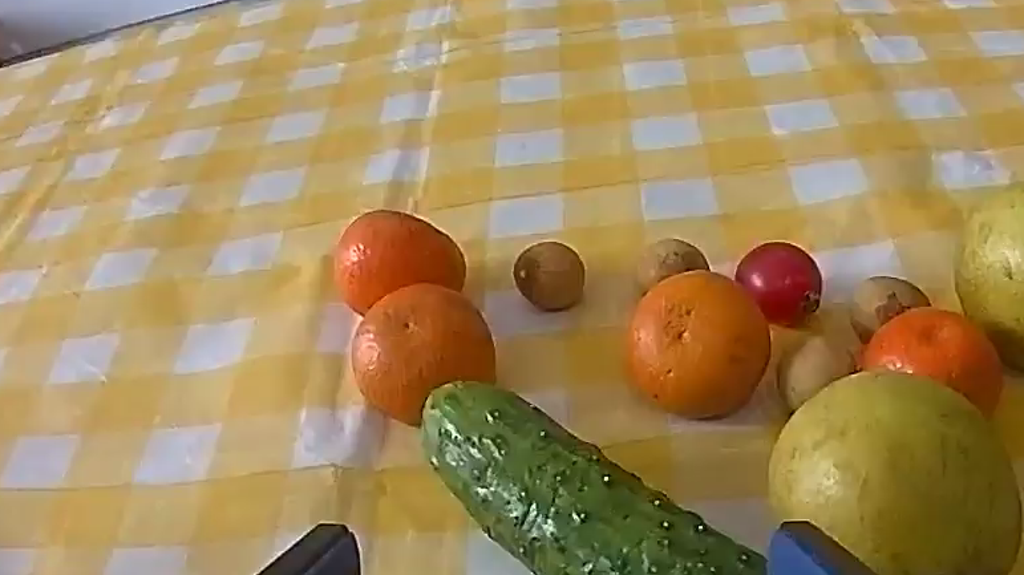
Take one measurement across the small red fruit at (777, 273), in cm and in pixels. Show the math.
True size ≈ 3.1 cm
Edges: (756, 246), (812, 317)
Size in pixels = √((812 - 756)² + (317 - 246)²) = 90 px
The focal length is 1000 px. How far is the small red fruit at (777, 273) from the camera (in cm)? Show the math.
Distance from the camera = focal length × true size / size in pixels = 1000 × 3.1 / 90 = 34.4 cm
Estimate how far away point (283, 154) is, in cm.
49.0
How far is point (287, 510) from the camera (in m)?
0.31
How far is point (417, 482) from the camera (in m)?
0.31
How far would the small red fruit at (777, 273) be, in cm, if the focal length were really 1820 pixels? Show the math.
Distance from the camera = focal length × true size / size in pixels = 1820 × 3.1 / 90 = 62.7 cm
